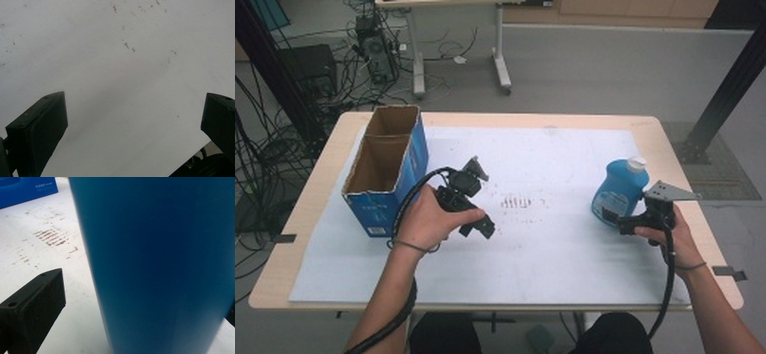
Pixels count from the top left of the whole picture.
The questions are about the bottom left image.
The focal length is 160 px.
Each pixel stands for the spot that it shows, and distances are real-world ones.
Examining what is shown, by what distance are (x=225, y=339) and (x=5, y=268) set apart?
0.255 meters

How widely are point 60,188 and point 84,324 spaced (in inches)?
19.68

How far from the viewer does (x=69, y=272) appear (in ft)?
0.644

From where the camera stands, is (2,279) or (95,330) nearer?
(95,330)

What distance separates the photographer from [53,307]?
0.081 metres

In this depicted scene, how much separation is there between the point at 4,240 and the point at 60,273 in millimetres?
249

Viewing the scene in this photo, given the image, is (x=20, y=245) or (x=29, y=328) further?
(x=20, y=245)

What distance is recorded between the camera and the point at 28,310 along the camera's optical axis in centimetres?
6.2

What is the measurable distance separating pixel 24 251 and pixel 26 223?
10.8 centimetres

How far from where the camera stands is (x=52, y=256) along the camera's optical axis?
0.225m

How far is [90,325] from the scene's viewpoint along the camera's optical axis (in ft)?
0.462

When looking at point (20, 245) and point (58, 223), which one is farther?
point (58, 223)

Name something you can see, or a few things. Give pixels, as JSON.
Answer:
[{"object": "bottle", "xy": [173, 262]}]

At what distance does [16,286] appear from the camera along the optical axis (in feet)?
0.607

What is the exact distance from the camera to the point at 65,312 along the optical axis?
15.3 centimetres

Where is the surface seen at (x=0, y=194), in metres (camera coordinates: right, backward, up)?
(-0.272, -0.379, 0.165)

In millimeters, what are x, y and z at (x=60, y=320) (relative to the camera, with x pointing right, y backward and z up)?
(-52, -147, -50)

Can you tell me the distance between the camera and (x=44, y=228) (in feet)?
0.974
